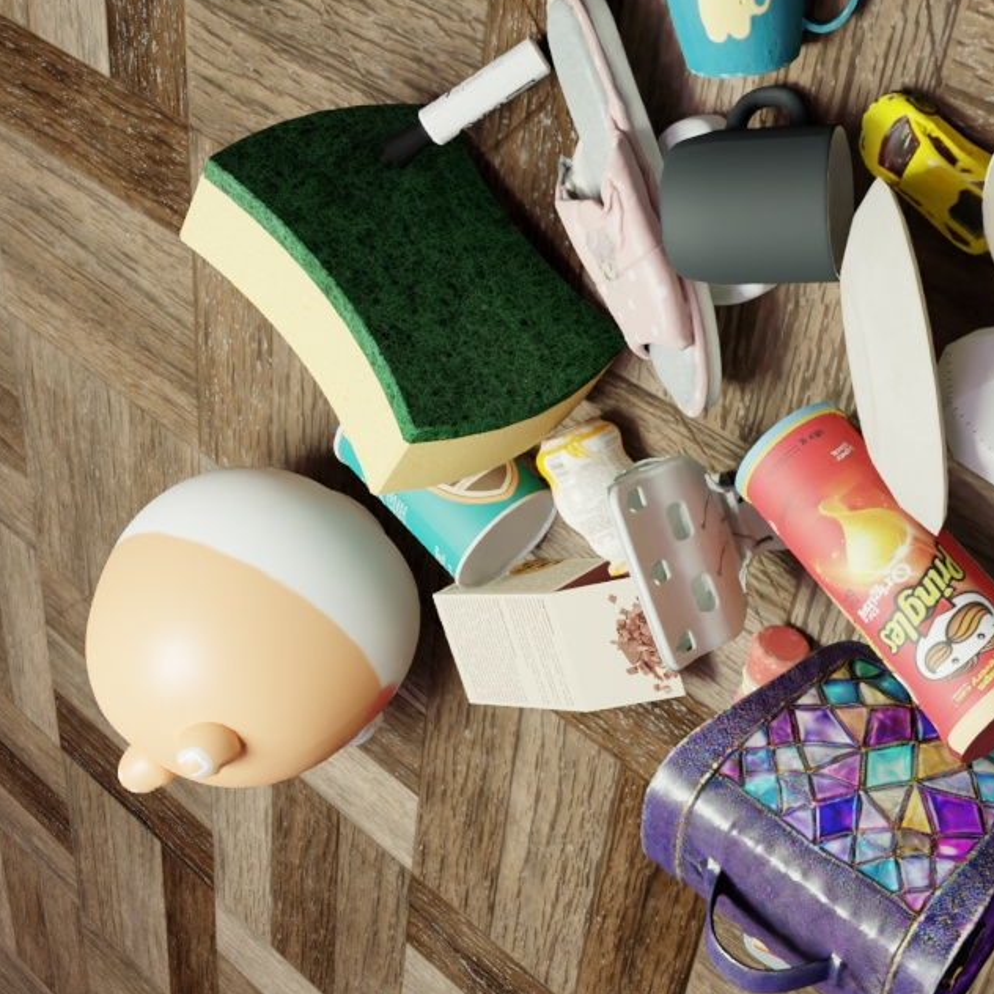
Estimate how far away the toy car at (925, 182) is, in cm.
77.6
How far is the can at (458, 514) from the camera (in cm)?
109.1
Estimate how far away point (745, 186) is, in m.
0.769
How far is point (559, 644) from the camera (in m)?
1.060
